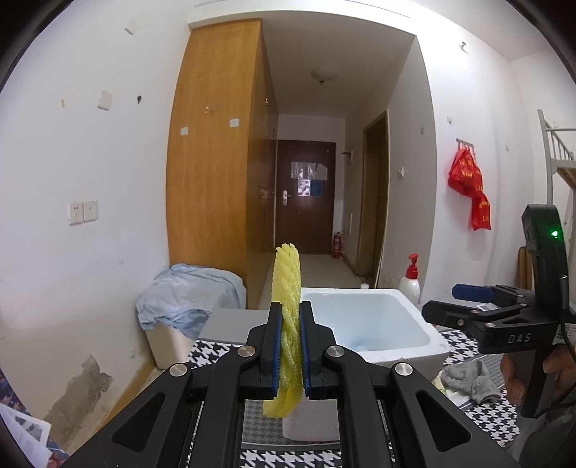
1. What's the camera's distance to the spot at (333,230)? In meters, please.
Looks like 3.966 meters.
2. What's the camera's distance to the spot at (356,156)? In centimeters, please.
Approximately 296.1 centimeters.
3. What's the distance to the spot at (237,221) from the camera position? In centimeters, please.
Maybe 138.9 centimeters.
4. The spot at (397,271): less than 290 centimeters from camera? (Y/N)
Y
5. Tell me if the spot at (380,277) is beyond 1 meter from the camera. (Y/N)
Y
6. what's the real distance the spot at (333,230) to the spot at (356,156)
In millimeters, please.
Looks like 1460 millimeters.
